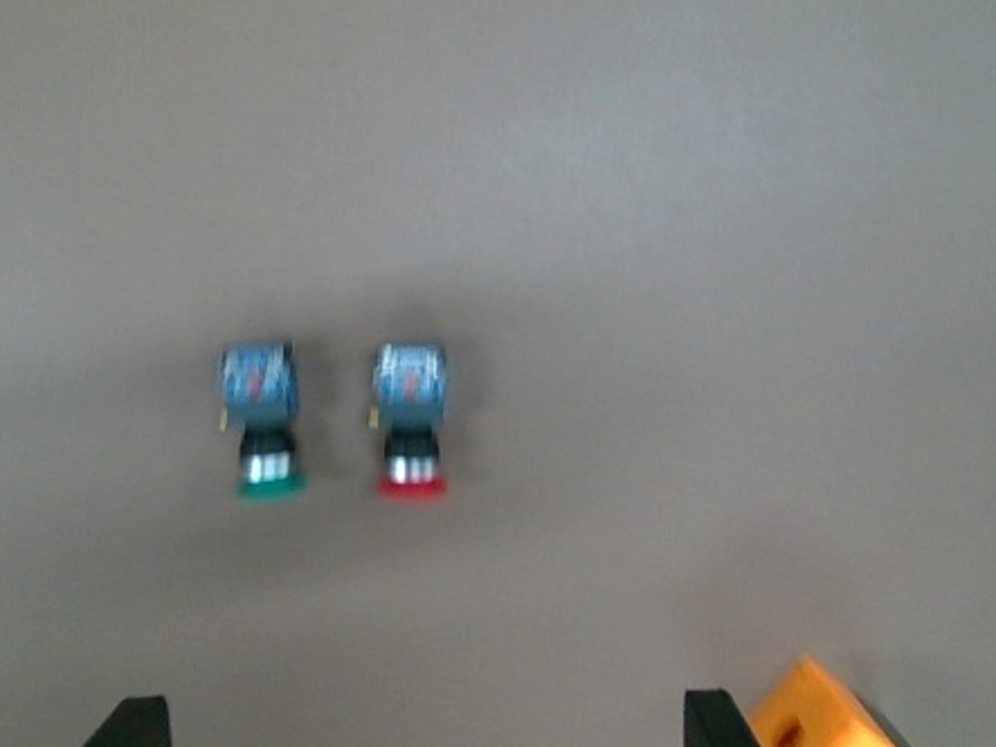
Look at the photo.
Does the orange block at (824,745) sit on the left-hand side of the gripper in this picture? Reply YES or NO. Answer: NO.
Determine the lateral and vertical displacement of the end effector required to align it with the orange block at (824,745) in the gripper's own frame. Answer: 18.2cm right, 14.9cm down.
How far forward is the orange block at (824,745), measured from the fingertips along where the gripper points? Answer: 25.2cm.
